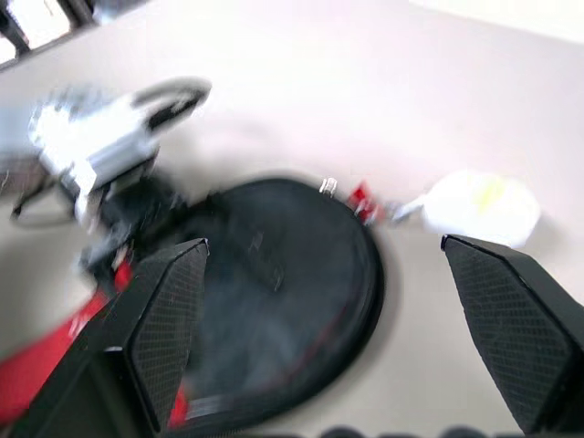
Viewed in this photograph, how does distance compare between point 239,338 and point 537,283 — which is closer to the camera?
point 537,283

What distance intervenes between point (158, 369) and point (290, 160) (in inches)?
10.53

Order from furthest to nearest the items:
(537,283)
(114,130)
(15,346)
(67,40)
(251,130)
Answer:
1. (67,40)
2. (251,130)
3. (15,346)
4. (114,130)
5. (537,283)

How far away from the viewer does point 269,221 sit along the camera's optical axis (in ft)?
0.887

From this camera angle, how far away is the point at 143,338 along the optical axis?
0.207ft

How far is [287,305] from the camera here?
0.758ft

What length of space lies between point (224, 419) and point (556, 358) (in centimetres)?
19.1

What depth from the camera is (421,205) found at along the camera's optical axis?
0.262 metres

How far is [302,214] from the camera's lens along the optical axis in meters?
0.267

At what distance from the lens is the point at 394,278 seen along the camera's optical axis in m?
0.237

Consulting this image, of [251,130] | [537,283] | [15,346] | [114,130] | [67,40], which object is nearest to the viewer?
[537,283]

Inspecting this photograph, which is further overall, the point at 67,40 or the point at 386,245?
the point at 67,40

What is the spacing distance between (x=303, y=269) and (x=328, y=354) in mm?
57

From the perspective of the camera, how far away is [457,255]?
3.88 inches

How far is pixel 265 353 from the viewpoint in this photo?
0.218 metres

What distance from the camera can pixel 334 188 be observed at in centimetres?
29.1

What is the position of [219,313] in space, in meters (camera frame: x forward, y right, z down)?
(0.239, -0.046, 0.062)

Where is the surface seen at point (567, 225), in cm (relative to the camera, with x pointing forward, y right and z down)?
(23.2, 18.2, 0.3)

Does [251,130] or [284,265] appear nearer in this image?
[284,265]

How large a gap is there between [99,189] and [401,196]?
8.11 inches

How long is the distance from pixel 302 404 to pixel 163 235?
0.475 feet

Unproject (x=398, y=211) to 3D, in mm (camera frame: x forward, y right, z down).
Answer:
(264, 81, -7)

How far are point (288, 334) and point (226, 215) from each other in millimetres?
101
